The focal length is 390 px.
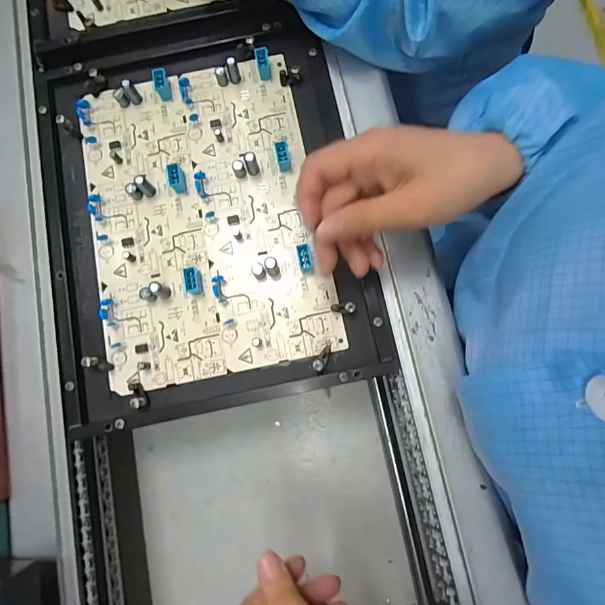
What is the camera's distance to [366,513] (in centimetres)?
38.8

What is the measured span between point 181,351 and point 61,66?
0.903 feet

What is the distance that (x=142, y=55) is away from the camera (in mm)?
352

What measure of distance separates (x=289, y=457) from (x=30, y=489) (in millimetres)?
218

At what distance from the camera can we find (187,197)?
33.5 centimetres

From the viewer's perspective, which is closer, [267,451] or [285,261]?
[285,261]

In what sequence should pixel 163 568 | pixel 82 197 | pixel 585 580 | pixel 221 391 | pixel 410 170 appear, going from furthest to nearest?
1. pixel 163 568
2. pixel 82 197
3. pixel 221 391
4. pixel 410 170
5. pixel 585 580

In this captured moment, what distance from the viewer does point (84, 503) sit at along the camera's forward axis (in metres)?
0.301

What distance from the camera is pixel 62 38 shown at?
0.362 m

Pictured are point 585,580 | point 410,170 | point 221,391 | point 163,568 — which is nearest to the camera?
point 585,580

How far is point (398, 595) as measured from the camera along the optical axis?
1.226 ft

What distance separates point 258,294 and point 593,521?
24.1cm

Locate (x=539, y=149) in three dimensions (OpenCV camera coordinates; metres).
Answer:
(0.135, -0.087, 0.225)

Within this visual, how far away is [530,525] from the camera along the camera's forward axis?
180 millimetres

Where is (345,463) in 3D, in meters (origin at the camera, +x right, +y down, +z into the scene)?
(0.043, 0.160, 0.394)

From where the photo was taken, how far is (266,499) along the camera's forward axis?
394 millimetres

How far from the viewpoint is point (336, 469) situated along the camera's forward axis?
39.4cm

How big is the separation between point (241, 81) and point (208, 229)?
13.9 centimetres

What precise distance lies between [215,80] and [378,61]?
14.3cm

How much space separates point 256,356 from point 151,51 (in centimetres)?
28.8

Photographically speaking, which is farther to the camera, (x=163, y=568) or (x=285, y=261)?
(x=163, y=568)

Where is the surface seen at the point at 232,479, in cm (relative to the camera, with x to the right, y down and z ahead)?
(-7.0, 17.8, 39.6)

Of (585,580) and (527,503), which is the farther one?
(527,503)
